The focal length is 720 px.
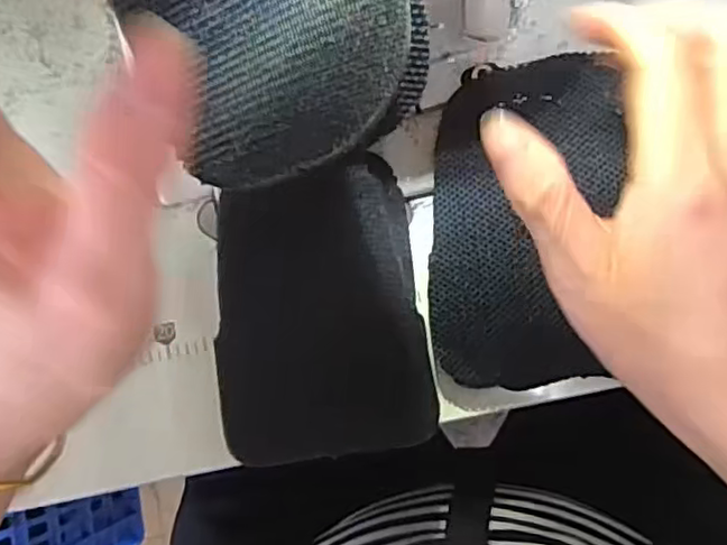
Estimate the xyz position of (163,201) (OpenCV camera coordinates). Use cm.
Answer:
(-10.7, -3.8, 38.2)

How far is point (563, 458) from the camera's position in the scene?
1.767ft

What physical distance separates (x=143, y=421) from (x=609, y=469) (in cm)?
34.3

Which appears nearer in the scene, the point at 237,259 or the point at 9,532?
the point at 237,259

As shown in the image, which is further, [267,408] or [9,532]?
[9,532]

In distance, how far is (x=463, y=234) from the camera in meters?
0.337

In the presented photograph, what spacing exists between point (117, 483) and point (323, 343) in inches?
5.43

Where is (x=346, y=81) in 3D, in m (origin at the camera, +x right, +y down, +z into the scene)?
(-0.004, -0.048, 0.180)

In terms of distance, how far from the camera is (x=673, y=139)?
0.217 meters

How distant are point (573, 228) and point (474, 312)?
118 mm

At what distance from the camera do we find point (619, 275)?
22.5cm

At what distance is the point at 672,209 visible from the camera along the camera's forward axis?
217 mm

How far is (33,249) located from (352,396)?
0.198m

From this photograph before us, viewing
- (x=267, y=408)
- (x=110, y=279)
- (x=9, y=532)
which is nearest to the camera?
(x=110, y=279)

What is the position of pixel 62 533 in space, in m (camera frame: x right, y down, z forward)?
(-0.322, 0.279, 0.759)

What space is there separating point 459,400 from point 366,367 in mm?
54

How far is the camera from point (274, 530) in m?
0.489

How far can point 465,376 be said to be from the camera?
0.340 meters

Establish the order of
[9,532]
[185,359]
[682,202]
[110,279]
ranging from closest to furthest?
[110,279] → [682,202] → [185,359] → [9,532]

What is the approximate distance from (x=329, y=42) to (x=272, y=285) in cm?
17.0

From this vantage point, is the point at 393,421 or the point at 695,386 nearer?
the point at 695,386

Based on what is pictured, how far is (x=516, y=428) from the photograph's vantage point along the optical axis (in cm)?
55.3

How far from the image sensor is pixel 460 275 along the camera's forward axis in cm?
33.9
